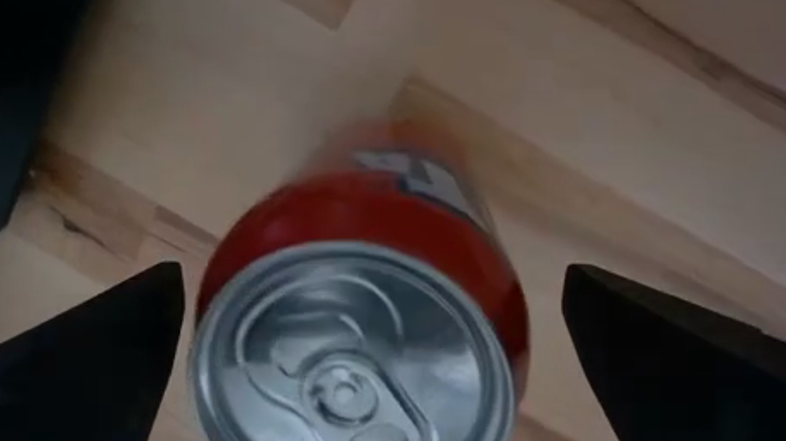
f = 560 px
In the wrist cam, what up/down offset separates the end effector's pointing axis from the red can at <368, 235>?
up by 16mm
How far does the silver can at <352, 381> sit from the gripper fingertips?
20mm
Which way is the red can at <368, 235> from the fingertips, left or right, and how far?
left by 4mm
